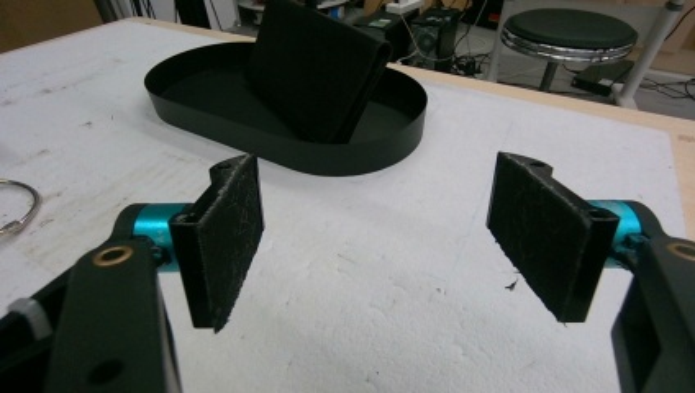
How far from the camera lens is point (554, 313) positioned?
8.6cm

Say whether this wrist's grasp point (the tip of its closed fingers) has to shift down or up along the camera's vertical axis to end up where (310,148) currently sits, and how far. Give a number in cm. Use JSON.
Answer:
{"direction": "up", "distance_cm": 4.4}

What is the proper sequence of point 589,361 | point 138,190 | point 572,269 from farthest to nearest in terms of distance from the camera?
point 138,190, point 589,361, point 572,269

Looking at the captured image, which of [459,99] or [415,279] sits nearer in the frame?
[415,279]

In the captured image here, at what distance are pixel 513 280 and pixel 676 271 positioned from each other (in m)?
0.143

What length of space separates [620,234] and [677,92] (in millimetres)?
2269

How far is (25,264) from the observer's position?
0.218 meters

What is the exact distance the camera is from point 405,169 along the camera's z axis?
28.0 cm

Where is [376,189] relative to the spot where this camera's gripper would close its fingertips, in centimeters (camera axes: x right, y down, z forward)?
(1.3, -1.4, 15.0)

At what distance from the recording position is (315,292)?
0.647 ft

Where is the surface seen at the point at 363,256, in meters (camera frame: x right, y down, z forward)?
(0.010, 0.036, 0.215)

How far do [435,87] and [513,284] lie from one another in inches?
10.10

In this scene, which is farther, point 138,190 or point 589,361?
point 138,190

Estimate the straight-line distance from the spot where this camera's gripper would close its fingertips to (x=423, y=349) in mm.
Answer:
92

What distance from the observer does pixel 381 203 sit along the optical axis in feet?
0.820

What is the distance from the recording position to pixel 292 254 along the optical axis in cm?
21.8

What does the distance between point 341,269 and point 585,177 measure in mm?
199

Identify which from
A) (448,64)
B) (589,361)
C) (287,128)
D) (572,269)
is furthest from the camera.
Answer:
(448,64)

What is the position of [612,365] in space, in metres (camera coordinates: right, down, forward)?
(0.122, 0.078, 0.162)

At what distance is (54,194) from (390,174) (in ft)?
0.844

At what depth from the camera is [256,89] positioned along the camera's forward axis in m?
0.383

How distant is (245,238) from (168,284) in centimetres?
13.7

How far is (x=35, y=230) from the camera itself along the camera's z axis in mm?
241

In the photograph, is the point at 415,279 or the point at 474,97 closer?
the point at 415,279

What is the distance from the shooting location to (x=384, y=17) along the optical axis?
1631mm

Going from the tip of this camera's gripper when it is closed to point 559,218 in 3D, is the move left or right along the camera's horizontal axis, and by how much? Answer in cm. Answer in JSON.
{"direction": "right", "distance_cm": 4.1}

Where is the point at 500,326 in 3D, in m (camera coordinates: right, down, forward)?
(0.078, 0.065, 0.178)
